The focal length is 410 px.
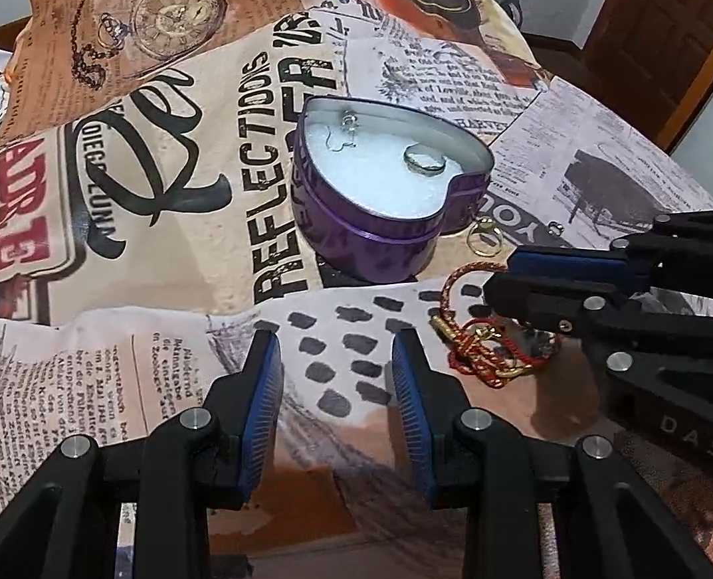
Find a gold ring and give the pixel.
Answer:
[484,234]

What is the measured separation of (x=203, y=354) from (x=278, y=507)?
60 millimetres

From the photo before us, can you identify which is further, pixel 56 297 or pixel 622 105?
pixel 622 105

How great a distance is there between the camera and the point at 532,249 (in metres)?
0.15

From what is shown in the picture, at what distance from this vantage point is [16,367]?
11.8 cm

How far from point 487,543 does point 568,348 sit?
12.3 cm

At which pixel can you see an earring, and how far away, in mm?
(347, 130), 199 mm

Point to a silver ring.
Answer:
(424, 161)

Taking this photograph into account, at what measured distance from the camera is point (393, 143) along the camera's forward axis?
0.20 m

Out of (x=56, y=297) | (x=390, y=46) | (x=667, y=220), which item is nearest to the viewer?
(x=667, y=220)

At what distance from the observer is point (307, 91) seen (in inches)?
9.63

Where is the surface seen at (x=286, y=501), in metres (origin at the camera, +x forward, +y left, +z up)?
(0.109, 0.020, -0.064)

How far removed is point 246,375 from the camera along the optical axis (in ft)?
0.33

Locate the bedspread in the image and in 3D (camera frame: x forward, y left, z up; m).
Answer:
[70,342], at (0.132, 0.112, -0.025)

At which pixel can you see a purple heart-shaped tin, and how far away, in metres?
(371, 236), 0.152 metres

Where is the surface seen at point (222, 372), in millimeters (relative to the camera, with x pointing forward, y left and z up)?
(132, 45, -29)

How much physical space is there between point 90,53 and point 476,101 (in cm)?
43.9

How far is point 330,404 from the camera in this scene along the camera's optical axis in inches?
5.18

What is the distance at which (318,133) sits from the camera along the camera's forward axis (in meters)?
0.19

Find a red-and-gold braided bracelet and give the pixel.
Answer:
(477, 335)

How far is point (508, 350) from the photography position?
151 millimetres

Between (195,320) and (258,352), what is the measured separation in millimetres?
55

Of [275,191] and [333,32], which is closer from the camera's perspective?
[275,191]
